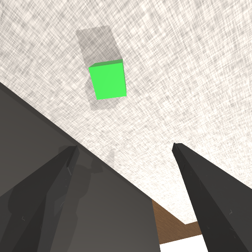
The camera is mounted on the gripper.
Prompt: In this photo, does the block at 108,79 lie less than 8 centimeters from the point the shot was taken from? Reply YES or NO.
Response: NO

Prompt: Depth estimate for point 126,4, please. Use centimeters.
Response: About 15.2 centimeters

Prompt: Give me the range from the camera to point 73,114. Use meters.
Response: About 0.232 meters

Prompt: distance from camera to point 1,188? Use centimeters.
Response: About 23.5 centimeters

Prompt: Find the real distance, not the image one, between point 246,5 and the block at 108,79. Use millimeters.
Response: About 189 millimeters

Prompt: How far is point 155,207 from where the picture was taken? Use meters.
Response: About 2.369 meters

